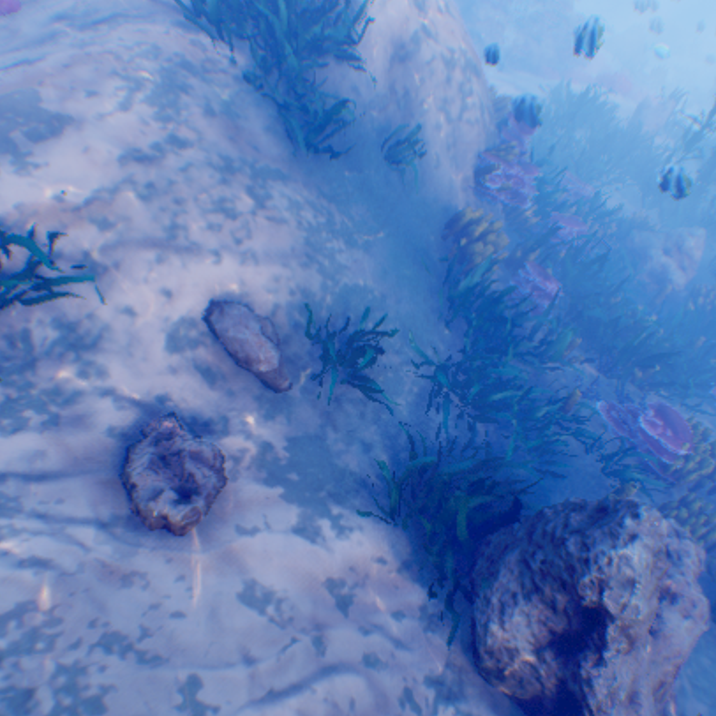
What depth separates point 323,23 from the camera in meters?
9.97

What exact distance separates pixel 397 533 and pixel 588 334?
21.6 feet

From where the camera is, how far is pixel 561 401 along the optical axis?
915cm

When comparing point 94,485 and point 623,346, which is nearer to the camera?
point 94,485

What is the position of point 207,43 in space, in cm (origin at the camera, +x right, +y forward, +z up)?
(-218, 913, 454)

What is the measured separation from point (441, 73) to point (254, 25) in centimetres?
342

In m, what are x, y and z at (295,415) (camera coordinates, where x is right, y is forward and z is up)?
(-0.78, 7.24, -0.78)

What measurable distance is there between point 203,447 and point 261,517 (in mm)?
974

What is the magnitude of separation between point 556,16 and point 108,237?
83.8ft

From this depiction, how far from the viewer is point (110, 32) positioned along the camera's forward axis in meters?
8.86

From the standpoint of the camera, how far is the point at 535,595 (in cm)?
520

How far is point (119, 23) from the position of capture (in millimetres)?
9070

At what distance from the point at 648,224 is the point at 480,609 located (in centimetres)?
1379

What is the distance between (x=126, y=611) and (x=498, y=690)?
3706mm

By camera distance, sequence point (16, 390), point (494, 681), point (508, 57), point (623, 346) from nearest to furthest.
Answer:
1. point (494, 681)
2. point (16, 390)
3. point (623, 346)
4. point (508, 57)

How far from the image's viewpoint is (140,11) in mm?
9458

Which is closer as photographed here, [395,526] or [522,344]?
[395,526]

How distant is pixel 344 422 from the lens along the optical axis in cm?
746

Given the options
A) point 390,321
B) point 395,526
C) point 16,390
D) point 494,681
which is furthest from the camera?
point 390,321

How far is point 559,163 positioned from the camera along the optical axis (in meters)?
17.5

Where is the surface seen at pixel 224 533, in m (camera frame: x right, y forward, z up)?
(-1.33, 5.58, -1.80)

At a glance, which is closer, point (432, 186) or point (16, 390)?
point (16, 390)

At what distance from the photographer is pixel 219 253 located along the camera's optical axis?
7.35 metres
